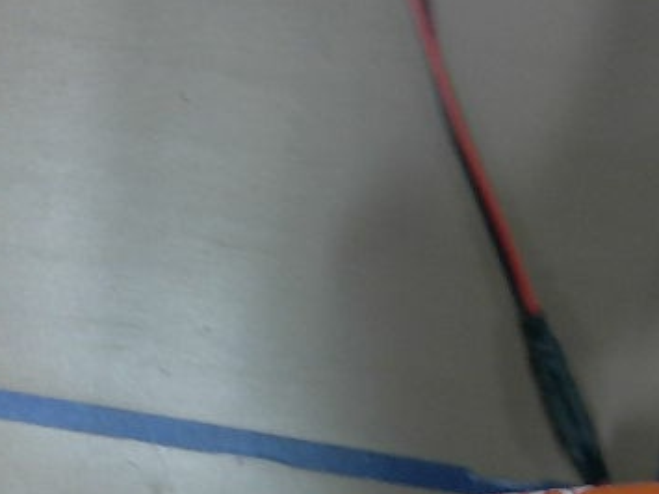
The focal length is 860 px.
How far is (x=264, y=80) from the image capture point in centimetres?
24.9

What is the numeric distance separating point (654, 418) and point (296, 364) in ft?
0.38

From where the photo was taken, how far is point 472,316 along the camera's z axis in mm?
260

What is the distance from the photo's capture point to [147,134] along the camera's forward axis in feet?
0.84

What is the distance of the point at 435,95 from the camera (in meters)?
0.25

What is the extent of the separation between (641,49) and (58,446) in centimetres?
21.5

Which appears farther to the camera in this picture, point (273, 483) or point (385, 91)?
point (273, 483)

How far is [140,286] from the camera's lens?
26.6 cm

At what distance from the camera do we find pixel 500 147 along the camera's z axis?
0.25 metres

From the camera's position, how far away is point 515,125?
0.807 feet

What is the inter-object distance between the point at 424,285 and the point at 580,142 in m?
0.06

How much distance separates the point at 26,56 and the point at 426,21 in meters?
0.11

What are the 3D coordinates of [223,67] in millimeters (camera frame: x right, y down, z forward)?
(-30, -50, 249)

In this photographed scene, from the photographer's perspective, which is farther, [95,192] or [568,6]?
[95,192]

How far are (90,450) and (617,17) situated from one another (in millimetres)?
207

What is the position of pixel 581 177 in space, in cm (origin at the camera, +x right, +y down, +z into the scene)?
(7.4, -2.0, 24.8)

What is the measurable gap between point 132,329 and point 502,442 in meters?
0.12

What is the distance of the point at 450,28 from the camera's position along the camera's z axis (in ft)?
0.79

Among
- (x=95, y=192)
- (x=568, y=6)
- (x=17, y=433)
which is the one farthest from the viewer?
(x=17, y=433)

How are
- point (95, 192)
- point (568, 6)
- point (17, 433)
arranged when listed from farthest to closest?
point (17, 433), point (95, 192), point (568, 6)

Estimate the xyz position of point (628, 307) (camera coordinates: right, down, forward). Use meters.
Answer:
(0.091, 0.018, 0.256)

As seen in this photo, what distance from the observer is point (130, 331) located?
0.27m

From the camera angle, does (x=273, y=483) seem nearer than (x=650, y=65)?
No
